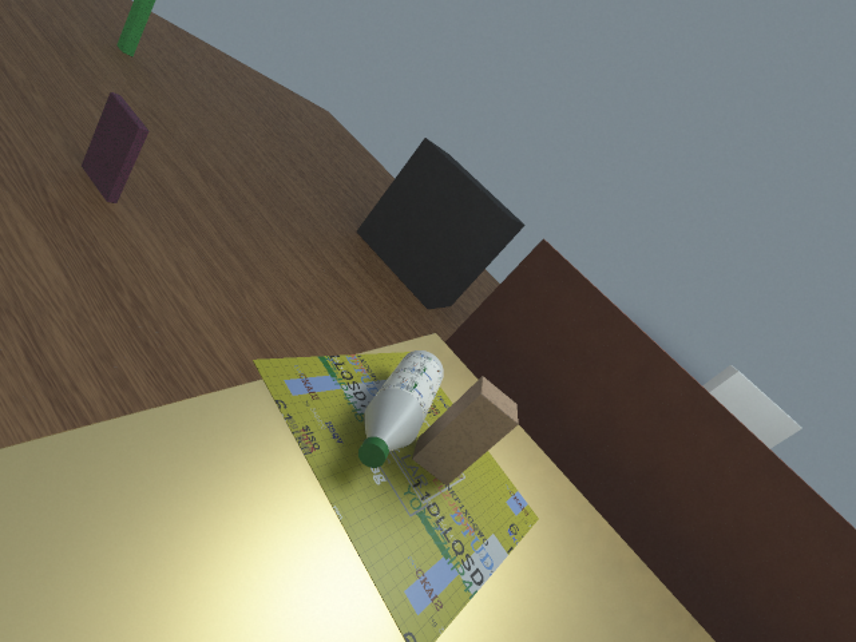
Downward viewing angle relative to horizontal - 21°
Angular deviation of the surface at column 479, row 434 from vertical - 0°
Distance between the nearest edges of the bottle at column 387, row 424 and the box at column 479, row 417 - 0.6 inches
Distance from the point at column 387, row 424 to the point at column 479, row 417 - 4.4 inches
